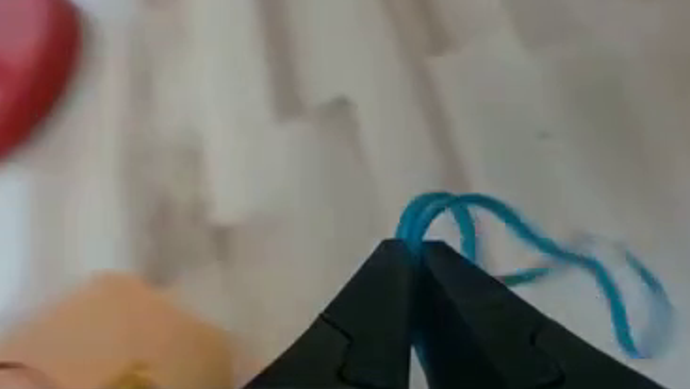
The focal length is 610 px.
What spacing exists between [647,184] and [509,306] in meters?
0.18

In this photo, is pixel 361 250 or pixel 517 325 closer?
pixel 517 325

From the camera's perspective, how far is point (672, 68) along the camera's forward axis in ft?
0.80

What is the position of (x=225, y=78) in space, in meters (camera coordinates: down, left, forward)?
(-0.066, 0.068, 0.348)

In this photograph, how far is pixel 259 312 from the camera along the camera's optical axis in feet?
0.93

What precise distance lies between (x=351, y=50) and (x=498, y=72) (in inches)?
3.18

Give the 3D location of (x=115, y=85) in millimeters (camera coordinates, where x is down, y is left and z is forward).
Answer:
(-69, 145, 385)

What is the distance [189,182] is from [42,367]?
0.11 metres

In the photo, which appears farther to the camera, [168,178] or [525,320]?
[168,178]

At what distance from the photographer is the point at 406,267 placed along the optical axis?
9.4cm

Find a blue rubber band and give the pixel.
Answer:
[553,265]

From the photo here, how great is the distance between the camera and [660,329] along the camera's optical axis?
0.21m

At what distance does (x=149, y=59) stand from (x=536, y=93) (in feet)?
0.79

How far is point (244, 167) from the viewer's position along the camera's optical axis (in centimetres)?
31.8

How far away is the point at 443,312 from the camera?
0.08 m

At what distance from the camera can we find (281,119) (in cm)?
31.9

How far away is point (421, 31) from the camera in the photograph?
0.30 meters

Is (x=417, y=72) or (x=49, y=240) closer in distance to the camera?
(x=417, y=72)
